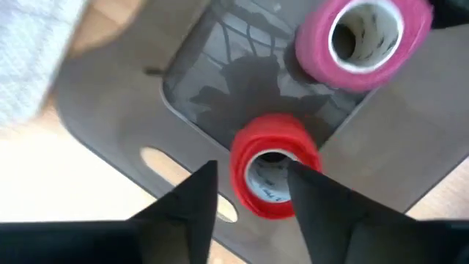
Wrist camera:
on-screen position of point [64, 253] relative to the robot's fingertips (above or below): below
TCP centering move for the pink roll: right: 6.0 centimeters, then up: 6.3 centimeters
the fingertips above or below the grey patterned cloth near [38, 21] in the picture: below
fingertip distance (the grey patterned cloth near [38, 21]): 14.4 centimeters
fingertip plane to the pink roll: 2.2 centimeters
